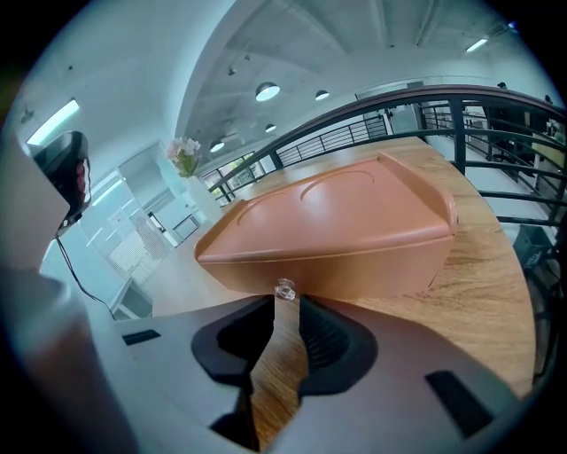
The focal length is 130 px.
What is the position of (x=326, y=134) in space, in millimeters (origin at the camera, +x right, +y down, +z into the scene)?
(2110, -4911, 5982)

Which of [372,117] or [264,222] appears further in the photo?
[372,117]

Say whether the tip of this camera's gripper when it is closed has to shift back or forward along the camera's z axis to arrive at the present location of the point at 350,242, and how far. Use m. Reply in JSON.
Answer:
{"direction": "back", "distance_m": 0.024}

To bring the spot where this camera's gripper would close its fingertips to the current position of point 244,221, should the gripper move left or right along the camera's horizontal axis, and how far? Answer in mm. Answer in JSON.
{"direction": "left", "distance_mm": 42}

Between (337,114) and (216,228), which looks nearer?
(216,228)

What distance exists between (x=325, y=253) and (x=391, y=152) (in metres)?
0.56

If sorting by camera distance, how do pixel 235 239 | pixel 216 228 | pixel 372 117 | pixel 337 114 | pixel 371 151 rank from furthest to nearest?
pixel 372 117
pixel 337 114
pixel 371 151
pixel 216 228
pixel 235 239

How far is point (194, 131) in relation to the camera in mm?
3583

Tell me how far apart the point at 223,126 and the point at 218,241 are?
6.38 metres

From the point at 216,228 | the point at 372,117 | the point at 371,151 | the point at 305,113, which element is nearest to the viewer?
the point at 216,228

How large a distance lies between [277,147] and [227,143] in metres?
5.54

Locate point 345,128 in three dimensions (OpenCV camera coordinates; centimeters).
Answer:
(292.3, -497.2, 539.9)

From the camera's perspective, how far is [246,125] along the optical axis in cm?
512.5

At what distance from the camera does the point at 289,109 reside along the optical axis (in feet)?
17.49

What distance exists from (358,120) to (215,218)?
7777 millimetres

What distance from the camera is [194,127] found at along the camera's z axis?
346.5 centimetres

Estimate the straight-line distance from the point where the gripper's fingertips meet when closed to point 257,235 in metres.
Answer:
0.06

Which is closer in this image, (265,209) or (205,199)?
(265,209)

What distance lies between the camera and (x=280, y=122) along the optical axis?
6252mm

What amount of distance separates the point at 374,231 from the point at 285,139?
3.566 ft

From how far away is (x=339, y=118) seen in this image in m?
0.62

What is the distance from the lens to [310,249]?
3.73 inches

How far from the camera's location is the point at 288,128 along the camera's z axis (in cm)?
640.2

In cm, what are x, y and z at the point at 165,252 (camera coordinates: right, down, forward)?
(-233.9, 45.9, 206.1)

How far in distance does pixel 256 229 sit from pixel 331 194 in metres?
0.08

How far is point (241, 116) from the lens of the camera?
4.62 meters

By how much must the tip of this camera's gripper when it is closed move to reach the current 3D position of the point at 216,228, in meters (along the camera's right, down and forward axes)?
(-0.092, -0.053, 0.073)
